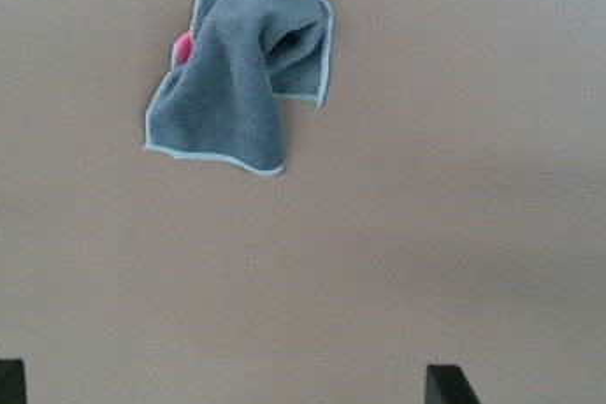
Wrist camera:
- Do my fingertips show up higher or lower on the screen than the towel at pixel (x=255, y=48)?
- lower
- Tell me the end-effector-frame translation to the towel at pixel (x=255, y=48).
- 2 mm left, 81 mm up, 372 mm forward
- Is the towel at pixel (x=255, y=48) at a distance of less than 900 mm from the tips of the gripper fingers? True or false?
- true
